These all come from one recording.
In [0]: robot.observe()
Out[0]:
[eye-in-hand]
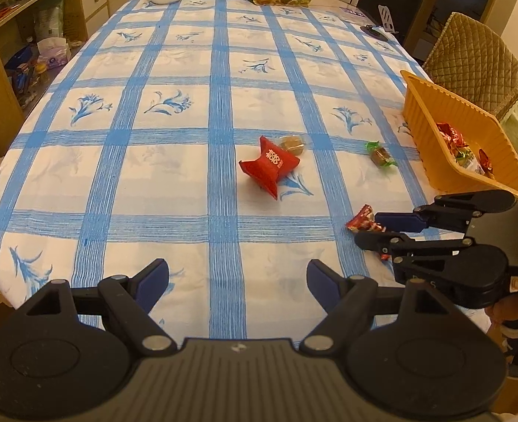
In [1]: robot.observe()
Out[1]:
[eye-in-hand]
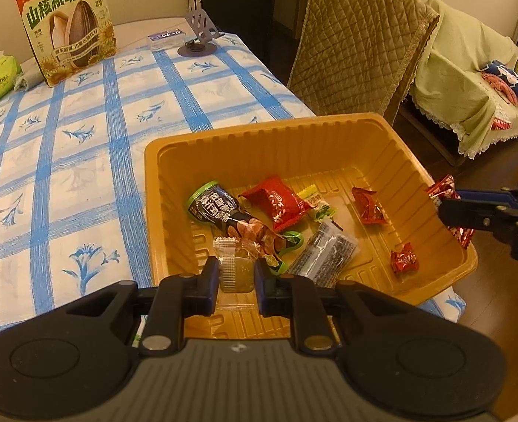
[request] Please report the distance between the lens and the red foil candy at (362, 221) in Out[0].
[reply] 25.6 cm
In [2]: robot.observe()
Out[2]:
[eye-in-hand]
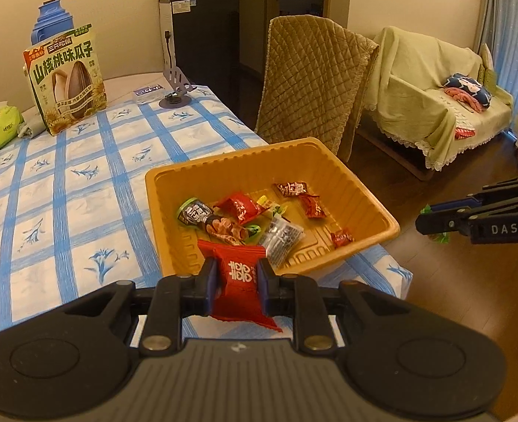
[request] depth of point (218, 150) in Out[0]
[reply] 28.7 cm
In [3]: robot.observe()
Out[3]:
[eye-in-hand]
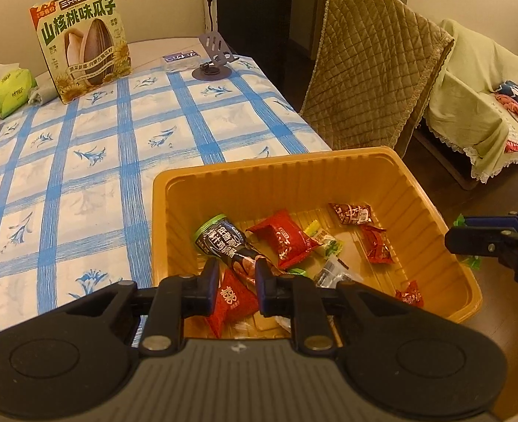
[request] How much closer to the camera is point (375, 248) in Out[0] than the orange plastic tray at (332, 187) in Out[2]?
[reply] 16.8 cm
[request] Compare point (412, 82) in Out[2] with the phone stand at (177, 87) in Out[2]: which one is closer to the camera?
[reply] the phone stand at (177, 87) in Out[2]
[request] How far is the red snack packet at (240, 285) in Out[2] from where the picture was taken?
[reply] 13.0 cm
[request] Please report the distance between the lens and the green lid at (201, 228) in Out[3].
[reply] 27.3 cm
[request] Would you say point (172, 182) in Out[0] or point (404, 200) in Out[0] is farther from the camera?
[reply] point (404, 200) in Out[0]
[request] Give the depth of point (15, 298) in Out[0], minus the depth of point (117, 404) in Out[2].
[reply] 12.6 cm
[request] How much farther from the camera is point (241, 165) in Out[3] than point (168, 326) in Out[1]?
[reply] 20.3 cm
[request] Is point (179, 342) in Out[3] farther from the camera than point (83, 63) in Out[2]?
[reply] no
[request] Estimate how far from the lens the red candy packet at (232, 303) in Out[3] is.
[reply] 22.1 cm
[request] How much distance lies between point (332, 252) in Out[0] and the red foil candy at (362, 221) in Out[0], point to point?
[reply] 4.3 cm
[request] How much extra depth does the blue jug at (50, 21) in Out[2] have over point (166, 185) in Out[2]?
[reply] 7.7 cm
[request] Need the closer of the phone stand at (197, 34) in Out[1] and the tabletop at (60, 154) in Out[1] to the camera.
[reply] the tabletop
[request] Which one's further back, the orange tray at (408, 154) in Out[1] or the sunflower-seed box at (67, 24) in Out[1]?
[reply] the sunflower-seed box
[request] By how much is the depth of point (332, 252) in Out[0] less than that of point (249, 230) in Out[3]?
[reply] 3.8 cm
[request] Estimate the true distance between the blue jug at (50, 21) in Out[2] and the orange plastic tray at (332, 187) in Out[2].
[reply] 80.9 cm
